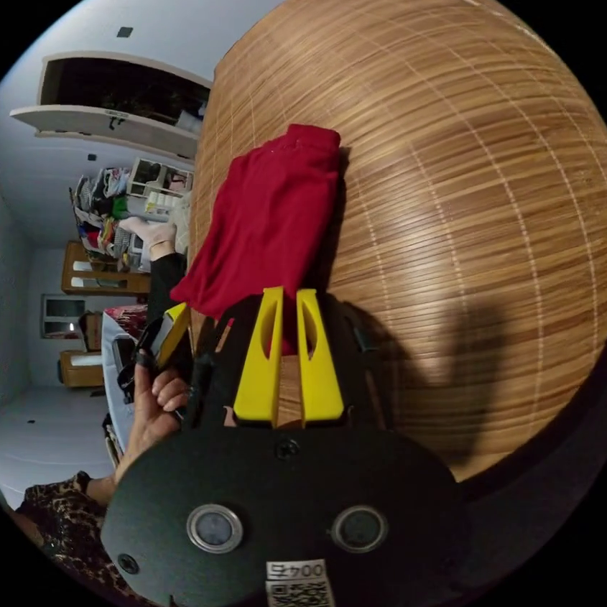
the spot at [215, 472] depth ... 39 millimeters
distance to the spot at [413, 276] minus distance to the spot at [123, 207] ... -1474 millimeters
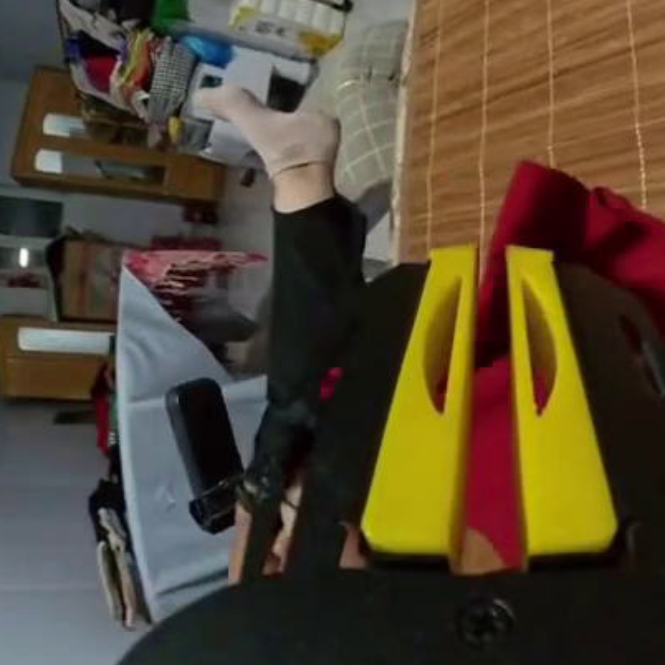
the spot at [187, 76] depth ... 2264 millimeters
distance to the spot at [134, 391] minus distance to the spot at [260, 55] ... -1136 millimeters
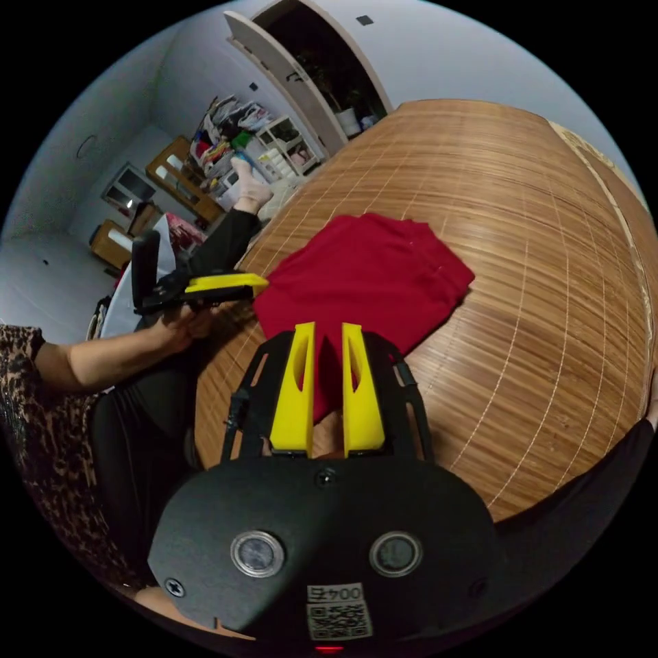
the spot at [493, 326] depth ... 152 millimeters
